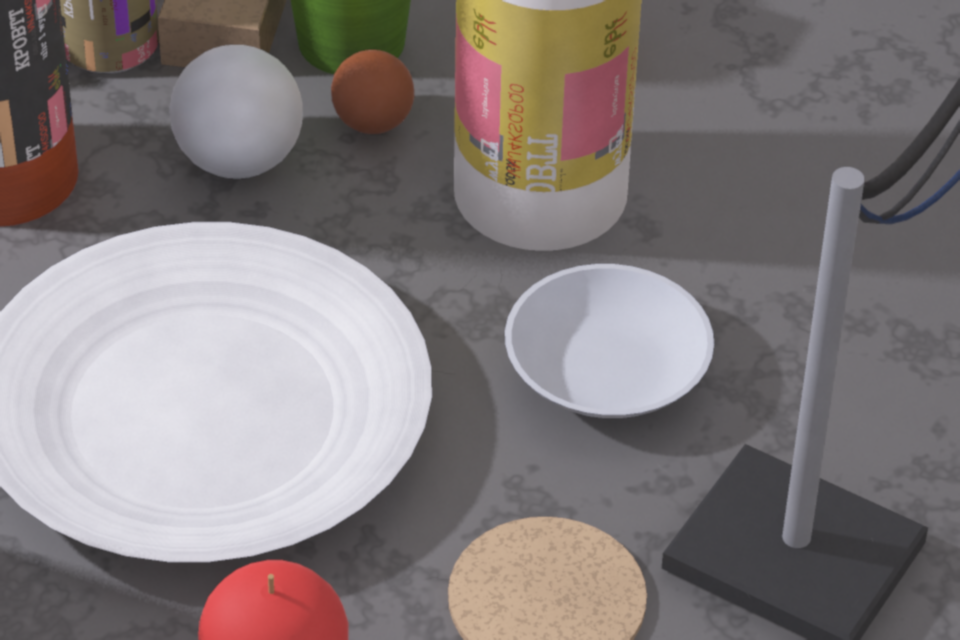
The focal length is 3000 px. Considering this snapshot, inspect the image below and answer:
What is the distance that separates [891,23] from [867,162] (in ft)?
0.369

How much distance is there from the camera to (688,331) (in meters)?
1.433

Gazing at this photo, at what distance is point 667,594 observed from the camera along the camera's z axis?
1.337 metres

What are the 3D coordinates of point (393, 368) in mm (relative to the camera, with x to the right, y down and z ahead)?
(-41, 23, 1409)

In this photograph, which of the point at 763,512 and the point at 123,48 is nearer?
the point at 763,512

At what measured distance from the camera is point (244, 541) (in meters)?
1.331

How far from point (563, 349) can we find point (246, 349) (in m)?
0.151

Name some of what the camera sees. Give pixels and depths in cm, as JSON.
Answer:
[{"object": "bowl", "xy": [609, 340], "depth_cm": 144.0}]

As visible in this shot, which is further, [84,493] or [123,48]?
[123,48]

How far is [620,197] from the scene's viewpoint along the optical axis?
1.495m

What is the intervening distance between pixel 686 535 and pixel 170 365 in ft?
0.866

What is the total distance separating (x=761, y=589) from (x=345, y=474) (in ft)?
0.646

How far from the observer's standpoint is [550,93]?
1.413 meters

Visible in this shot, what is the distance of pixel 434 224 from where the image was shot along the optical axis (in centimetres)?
150.0

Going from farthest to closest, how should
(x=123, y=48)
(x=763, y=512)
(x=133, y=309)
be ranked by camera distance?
(x=123, y=48) > (x=133, y=309) > (x=763, y=512)

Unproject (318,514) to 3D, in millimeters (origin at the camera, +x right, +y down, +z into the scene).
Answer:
(-72, 87, 1343)

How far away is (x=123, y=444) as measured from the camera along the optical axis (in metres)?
1.389

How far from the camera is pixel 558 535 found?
1.355 meters
